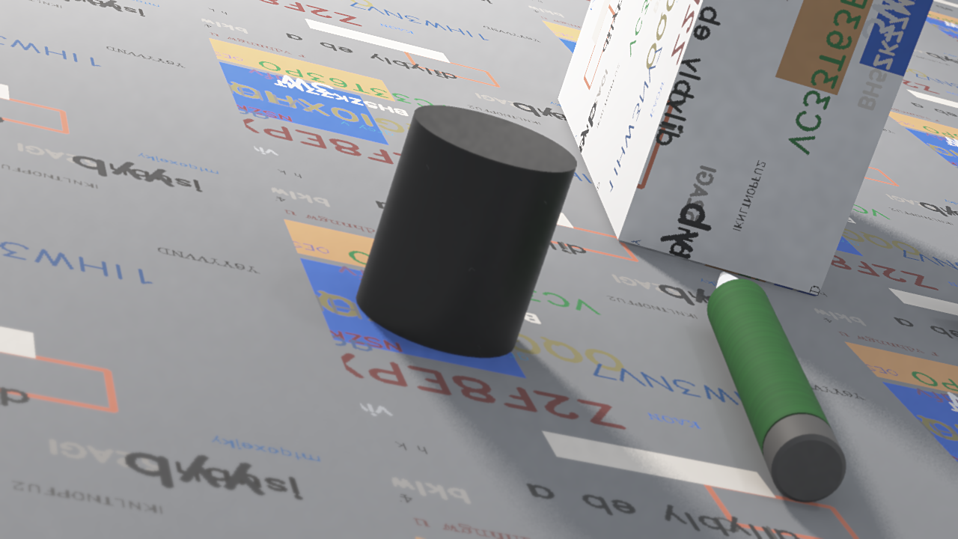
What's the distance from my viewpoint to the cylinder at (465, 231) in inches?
18.2 inches
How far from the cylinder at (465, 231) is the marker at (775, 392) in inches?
3.1 inches
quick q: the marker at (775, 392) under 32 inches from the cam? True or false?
True
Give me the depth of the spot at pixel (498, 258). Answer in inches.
18.4 inches
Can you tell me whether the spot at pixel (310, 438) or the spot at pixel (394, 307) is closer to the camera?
The spot at pixel (310, 438)
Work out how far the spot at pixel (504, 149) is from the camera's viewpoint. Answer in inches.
18.5 inches
